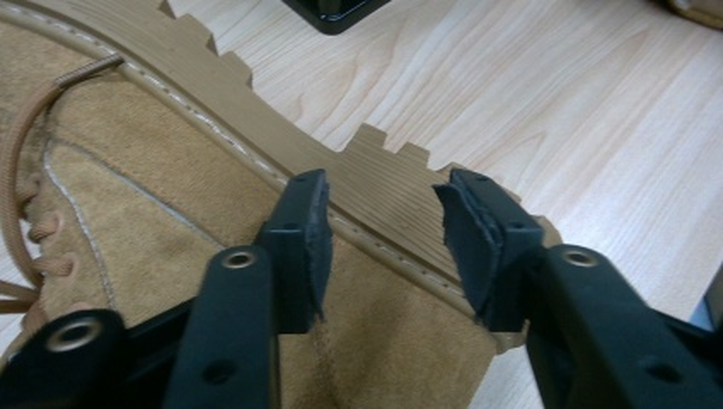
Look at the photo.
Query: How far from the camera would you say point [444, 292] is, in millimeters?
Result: 129
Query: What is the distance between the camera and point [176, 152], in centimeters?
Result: 12.5
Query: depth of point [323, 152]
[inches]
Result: 5.5
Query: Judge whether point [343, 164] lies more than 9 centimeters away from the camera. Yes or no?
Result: yes
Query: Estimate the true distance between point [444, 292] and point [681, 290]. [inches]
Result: 7.0
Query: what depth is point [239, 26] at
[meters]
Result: 0.272
